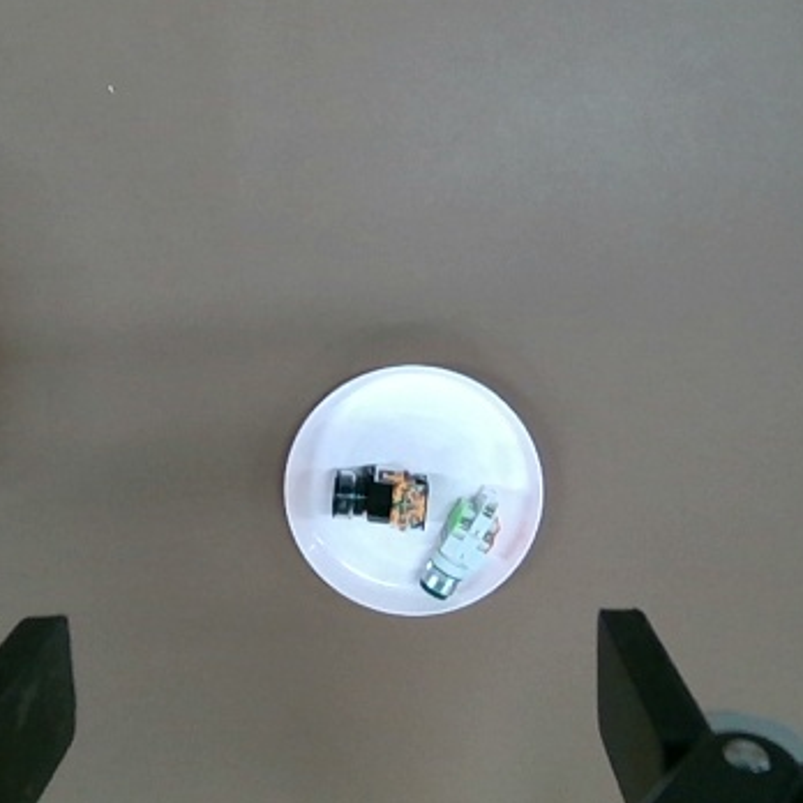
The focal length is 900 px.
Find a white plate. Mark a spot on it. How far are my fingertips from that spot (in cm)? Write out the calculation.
Where the fingertips would meet: at (333, 628), depth ~ 16.4 cm
White plate: at (430, 421), depth ~ 64.5 cm
Forward = object depth - fingertip depth = 64.5 - 16.4 = 48.1 cm
Right of the fingertips ~ 3.8 cm
Down from the fingertips ~ 2.5 cm
Total distance = sqrt(forward**2 + right**2 + down**2) = sqrt(48.1**2 + 3.8**2 + 2.5**2) = 48.3 cm
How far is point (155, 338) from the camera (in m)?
0.65
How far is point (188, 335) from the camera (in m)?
0.65
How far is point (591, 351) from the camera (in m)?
0.64
